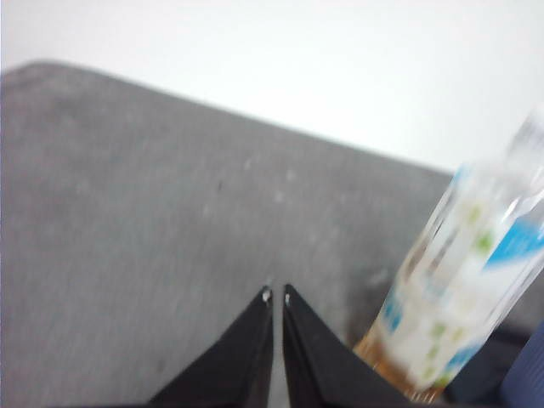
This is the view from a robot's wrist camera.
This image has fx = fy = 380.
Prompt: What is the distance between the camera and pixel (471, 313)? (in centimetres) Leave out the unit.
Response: 21.7

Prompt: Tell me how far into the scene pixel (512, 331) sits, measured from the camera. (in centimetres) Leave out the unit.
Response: 40.5

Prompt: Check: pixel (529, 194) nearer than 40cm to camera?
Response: yes

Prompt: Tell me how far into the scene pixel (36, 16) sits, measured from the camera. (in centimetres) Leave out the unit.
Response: 64.0

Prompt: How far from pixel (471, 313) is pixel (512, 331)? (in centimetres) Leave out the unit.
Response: 24.4

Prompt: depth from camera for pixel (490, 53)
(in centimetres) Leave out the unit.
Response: 63.0

